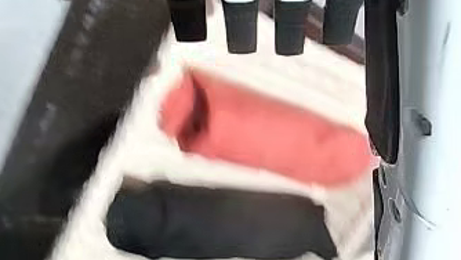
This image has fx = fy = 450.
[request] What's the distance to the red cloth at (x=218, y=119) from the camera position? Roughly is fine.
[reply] I'd say 0.34 m.
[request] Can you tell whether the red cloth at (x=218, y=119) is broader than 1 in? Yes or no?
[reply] Yes.
